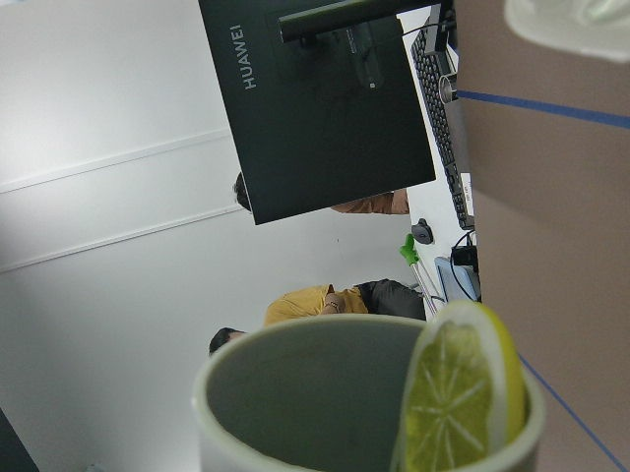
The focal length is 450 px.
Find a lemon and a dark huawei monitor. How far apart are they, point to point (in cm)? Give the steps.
Lemon: pixel (463, 412), depth ≈ 12.4 cm
Dark huawei monitor: pixel (325, 115), depth ≈ 74.9 cm
Difference across the image ≈ 24.6 cm
Depth difference = 74.9 − 12.4 = 62.5 cm
Straight-line distance = √(difference across the image² + depth difference²) = √(24.6² + 62.5²) = 67.2 cm
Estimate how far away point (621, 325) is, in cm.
45.9
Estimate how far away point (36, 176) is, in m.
2.434
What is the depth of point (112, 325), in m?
2.777
